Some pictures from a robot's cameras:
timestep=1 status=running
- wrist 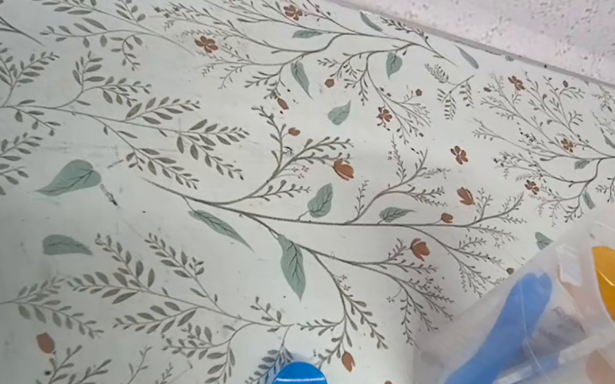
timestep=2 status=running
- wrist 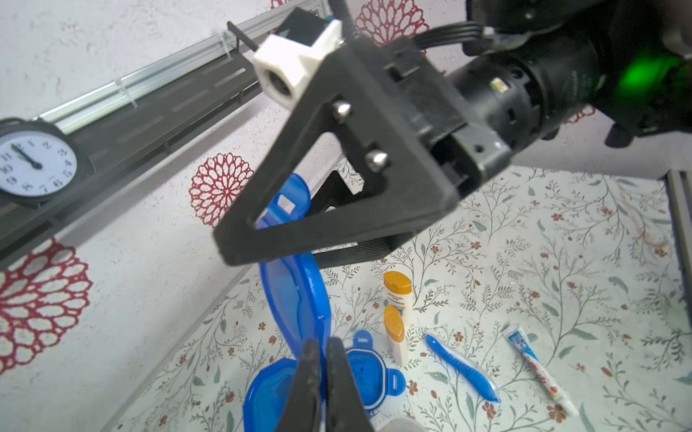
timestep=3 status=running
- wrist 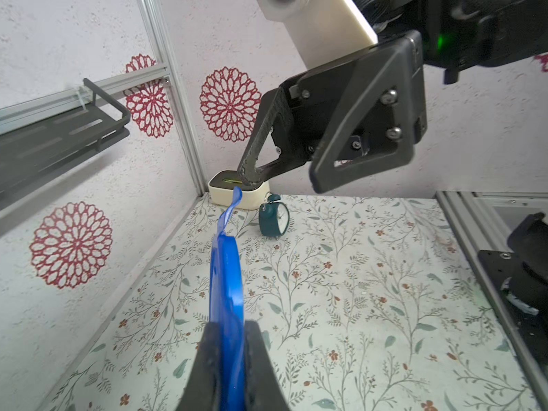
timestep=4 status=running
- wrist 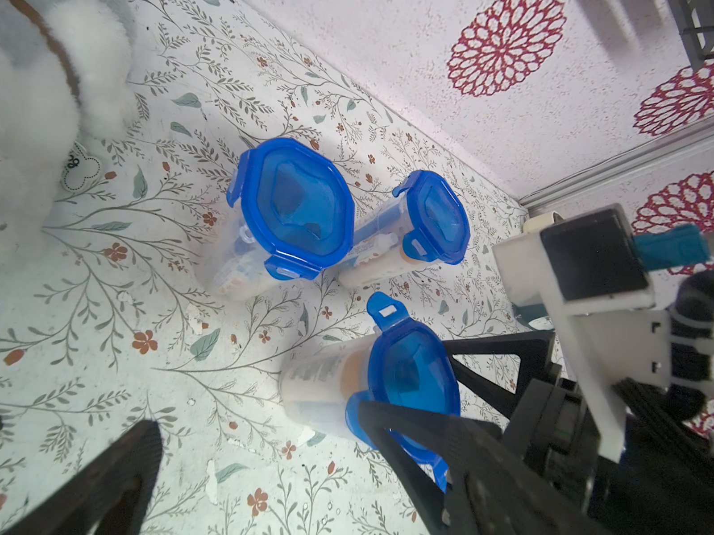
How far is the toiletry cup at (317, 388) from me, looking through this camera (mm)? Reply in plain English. The toiletry cup at (317, 388) lies at roughly 240 millimetres from the camera.
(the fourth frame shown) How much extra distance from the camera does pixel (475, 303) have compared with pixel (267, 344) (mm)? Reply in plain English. Behind pixel (267, 344), at a greater camera distance, sits pixel (475, 303), by 269 millimetres.
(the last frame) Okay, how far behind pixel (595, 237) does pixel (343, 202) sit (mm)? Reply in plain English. The front-to-back separation from pixel (595, 237) back to pixel (343, 202) is 93 millimetres.
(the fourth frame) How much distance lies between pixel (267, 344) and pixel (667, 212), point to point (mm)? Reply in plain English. Straight-line distance, pixel (267, 344) to pixel (667, 212): 917 millimetres.
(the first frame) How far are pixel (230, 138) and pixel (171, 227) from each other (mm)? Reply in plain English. Going straight from pixel (230, 138) to pixel (171, 227) covers 74 millimetres.
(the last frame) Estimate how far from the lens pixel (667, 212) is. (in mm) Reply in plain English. The distance between the camera and pixel (667, 212) comes out to 769 millimetres.
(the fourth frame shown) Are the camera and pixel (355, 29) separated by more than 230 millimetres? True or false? True.
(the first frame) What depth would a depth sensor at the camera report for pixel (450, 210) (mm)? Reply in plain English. Looking through the camera, pixel (450, 210) is about 384 millimetres away.
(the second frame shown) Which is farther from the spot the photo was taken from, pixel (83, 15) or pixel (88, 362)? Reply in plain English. Between pixel (83, 15) and pixel (88, 362), the object deeper in the scene is pixel (88, 362).
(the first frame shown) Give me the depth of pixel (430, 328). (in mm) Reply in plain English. The camera is separated from pixel (430, 328) by 322 millimetres.
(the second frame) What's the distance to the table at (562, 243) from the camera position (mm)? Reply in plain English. From where the picture was taken, the table at (562, 243) is about 441 millimetres away.
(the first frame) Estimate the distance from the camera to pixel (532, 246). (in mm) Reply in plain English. In camera coordinates, pixel (532, 246) has a depth of 398 millimetres.
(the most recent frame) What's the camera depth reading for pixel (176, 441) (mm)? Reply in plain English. The picture puts pixel (176, 441) at a depth of 222 millimetres.
